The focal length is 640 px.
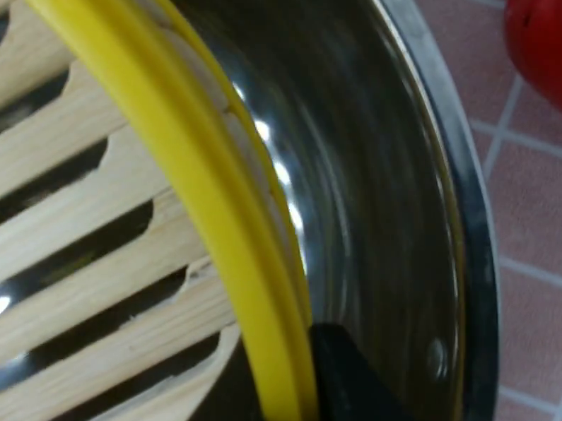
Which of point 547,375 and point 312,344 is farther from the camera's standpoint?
point 547,375

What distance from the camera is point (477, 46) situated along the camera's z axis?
213 millimetres

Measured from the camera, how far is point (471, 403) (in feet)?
0.47

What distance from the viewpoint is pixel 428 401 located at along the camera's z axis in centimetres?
15.2

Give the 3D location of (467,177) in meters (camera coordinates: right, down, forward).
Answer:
(0.041, -0.007, 0.143)

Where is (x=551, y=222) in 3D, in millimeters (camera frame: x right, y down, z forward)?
(87, 4, 210)

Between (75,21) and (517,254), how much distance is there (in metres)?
0.18

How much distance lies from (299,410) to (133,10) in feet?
0.17

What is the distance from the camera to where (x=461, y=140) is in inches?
5.63

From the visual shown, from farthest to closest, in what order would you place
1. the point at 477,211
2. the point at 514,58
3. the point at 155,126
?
the point at 514,58, the point at 477,211, the point at 155,126

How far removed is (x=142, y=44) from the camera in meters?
0.07

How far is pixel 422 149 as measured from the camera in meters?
0.15

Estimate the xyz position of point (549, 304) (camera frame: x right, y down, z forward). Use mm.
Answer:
(87, 30, 210)

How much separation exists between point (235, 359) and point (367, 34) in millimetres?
86

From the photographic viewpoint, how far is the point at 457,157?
0.468 feet

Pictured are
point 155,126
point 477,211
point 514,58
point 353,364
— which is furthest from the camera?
point 514,58

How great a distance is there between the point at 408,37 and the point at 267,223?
81 mm

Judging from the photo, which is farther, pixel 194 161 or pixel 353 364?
pixel 353 364

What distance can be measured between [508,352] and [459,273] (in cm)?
8.0

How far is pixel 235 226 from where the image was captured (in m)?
0.07

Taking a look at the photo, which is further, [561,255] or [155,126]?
[561,255]

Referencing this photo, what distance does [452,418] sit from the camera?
0.477 ft

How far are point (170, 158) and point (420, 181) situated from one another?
0.294 feet
